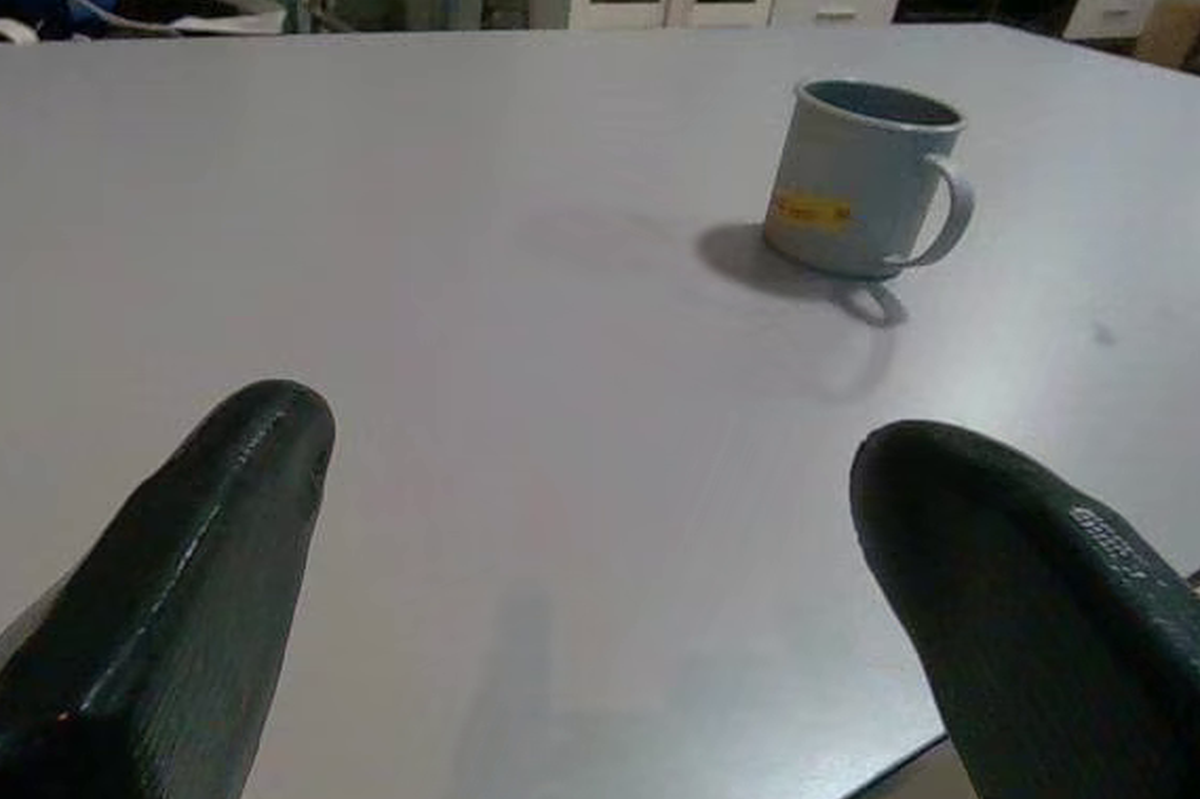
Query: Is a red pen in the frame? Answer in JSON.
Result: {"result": false}
Query: Measure the width of the mug from the image. Measure in centimeters. Answer in JSON.
Result: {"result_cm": 9.4}
